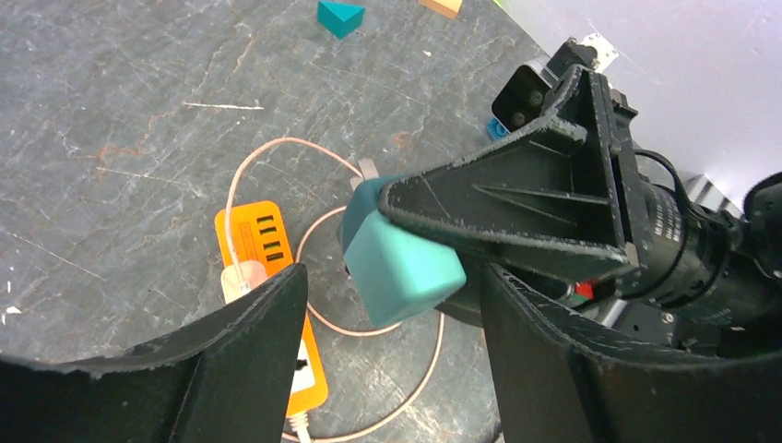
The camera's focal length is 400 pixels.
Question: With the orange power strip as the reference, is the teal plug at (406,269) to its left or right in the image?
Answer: right

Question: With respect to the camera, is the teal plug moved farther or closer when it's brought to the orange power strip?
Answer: farther

